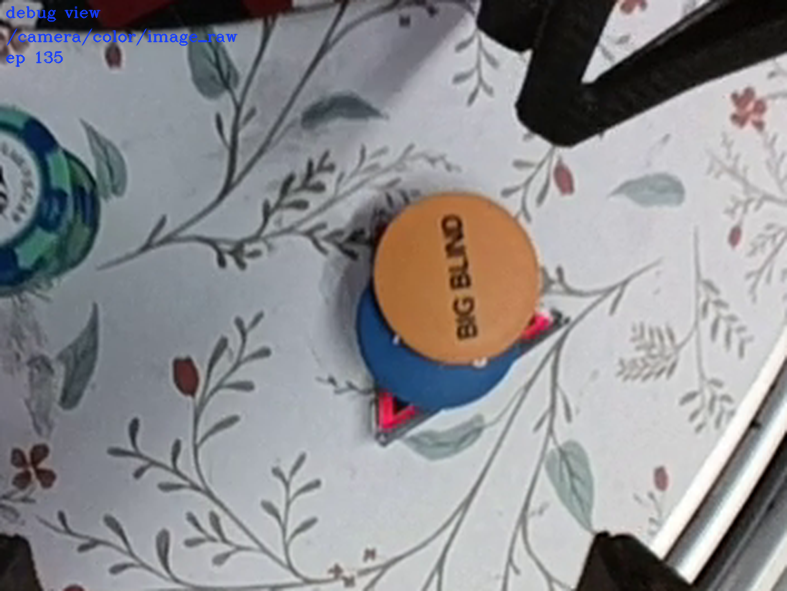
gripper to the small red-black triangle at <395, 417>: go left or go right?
right
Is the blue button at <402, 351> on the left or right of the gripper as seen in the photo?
right
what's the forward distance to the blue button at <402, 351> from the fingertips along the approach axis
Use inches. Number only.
4.1
